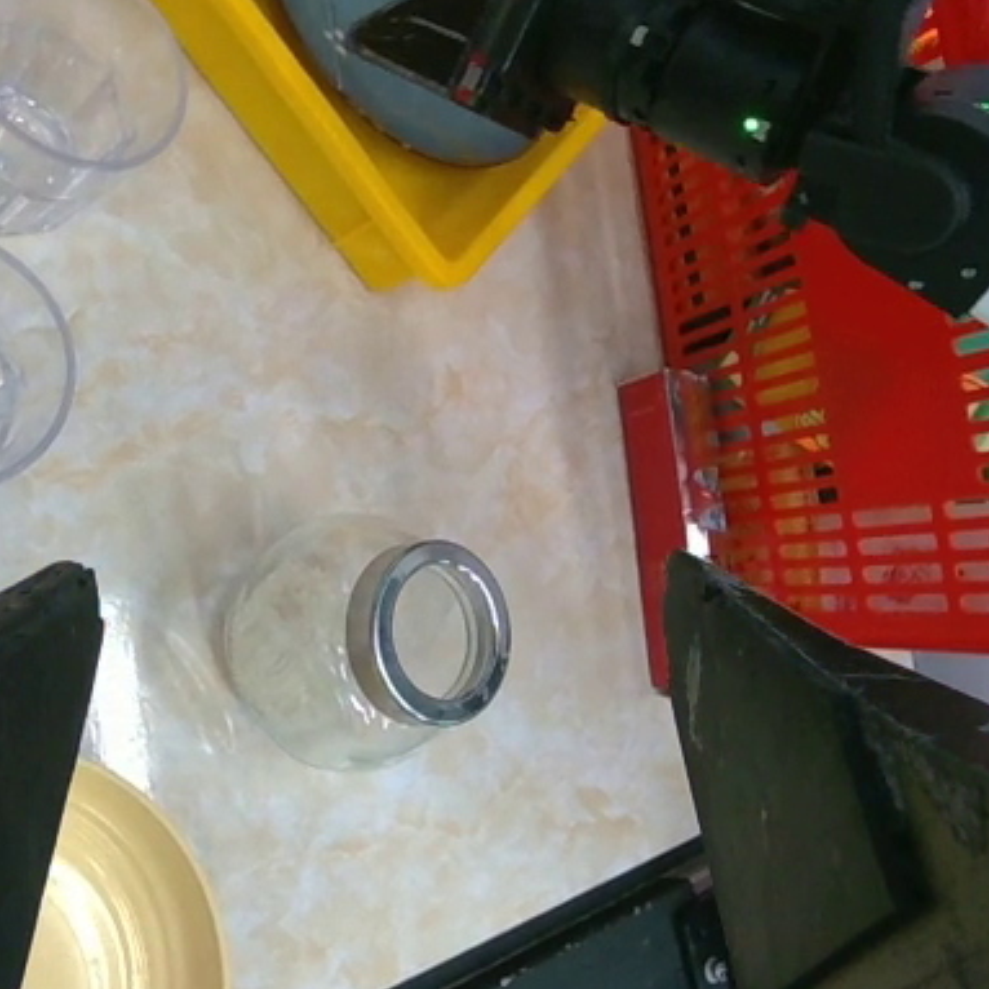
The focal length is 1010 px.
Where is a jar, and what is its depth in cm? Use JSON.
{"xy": [365, 631], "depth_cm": 35.9}
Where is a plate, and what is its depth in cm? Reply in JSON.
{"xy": [125, 979], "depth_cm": 37.8}
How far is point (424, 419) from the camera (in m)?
0.531
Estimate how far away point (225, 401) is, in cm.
46.2
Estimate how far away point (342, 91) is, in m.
0.526
